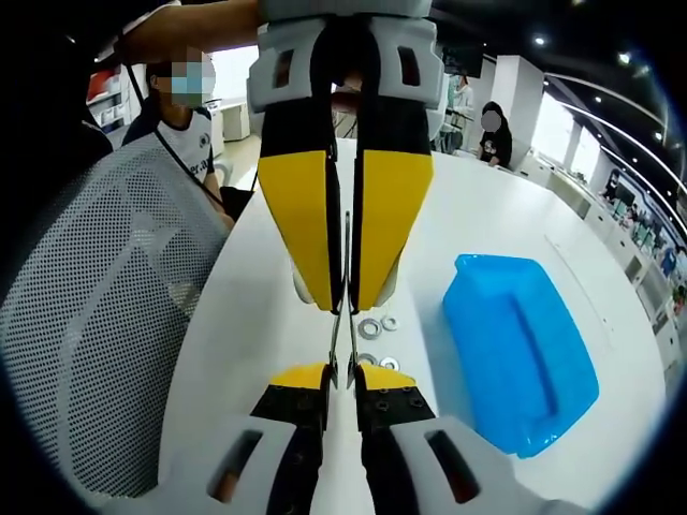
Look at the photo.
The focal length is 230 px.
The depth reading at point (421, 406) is 2.5 inches.
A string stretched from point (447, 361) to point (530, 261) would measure 5.5 inches.
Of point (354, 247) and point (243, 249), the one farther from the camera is point (243, 249).
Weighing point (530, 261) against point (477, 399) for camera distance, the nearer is point (477, 399).
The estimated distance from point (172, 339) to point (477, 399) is 10.8 inches.
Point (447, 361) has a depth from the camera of 6.2 inches.
